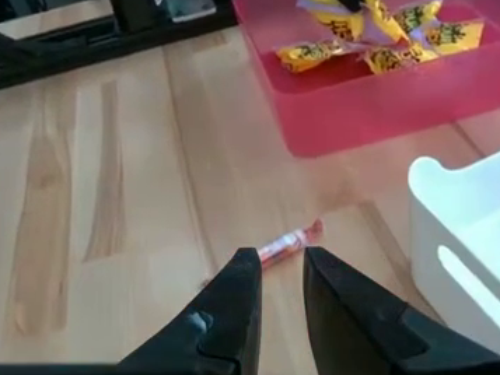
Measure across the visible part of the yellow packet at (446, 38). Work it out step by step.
Physical size ≈ 5.1 cm
Endpoints: (426, 40), (481, 35)
Size in the image = √((481 - 426)² + (40 - 35)²) = 55 px
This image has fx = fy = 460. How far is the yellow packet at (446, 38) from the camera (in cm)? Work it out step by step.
Distance from the camera = focal length × physical size / size in the image = 460 × 5.1 / 55 = 42.7 cm
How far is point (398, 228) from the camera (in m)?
0.302
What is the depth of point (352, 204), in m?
0.322
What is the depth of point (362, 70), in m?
0.423
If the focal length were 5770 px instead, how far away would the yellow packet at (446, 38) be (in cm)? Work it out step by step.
Distance from the camera = focal length × physical size / size in the image = 5770 × 5.1 / 55 = 535.0 cm
